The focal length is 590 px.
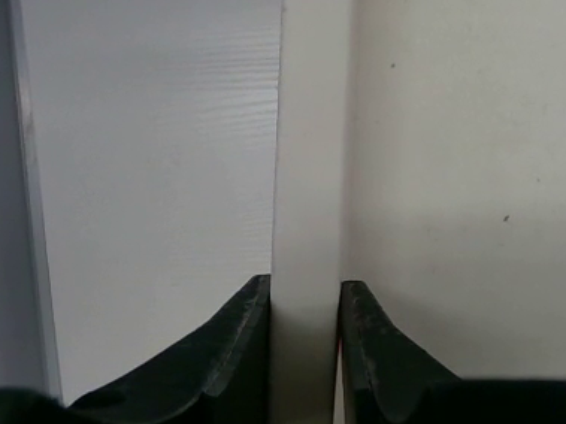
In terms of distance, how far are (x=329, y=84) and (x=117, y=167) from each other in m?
0.33

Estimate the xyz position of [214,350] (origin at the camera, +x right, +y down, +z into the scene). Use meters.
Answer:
(-0.011, 0.023, 0.096)

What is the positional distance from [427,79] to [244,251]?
0.28 meters

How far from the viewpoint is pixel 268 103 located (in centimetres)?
40.2

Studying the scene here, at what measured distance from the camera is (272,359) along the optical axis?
12.0 cm

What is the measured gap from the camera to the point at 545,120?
14.1cm

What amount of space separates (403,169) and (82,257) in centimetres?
33.6

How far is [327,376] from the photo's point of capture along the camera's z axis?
0.12 meters

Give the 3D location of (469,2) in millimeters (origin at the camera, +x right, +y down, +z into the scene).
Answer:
(45, -51, 138)

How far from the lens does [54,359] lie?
43.7 cm

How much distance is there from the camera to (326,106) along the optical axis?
0.385 ft

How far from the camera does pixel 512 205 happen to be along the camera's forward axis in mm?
143

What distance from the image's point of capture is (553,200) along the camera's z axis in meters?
0.14

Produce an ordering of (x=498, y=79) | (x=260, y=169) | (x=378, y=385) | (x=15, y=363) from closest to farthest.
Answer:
(x=378, y=385)
(x=498, y=79)
(x=260, y=169)
(x=15, y=363)

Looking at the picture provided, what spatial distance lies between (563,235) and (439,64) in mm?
54

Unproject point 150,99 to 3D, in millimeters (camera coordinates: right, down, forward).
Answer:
(-91, -78, 414)

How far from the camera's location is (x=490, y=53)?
13.9 cm

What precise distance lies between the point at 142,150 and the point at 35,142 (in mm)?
79

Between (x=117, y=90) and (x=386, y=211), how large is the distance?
317 mm

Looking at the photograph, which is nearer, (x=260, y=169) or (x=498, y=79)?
(x=498, y=79)

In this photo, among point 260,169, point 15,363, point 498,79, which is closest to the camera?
point 498,79

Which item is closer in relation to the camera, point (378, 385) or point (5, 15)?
point (378, 385)

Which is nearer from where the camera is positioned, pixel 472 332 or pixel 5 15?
pixel 472 332
